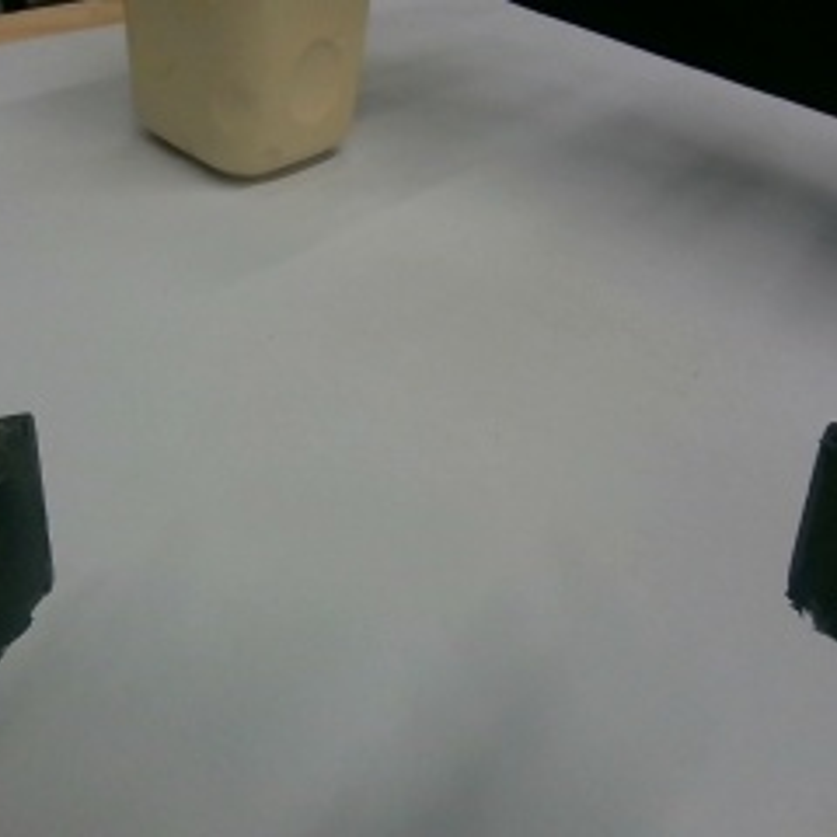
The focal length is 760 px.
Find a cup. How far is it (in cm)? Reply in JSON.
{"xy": [245, 81], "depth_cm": 29.3}
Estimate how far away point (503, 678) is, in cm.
17.7
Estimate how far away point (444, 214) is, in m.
0.33
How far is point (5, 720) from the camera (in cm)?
15.4
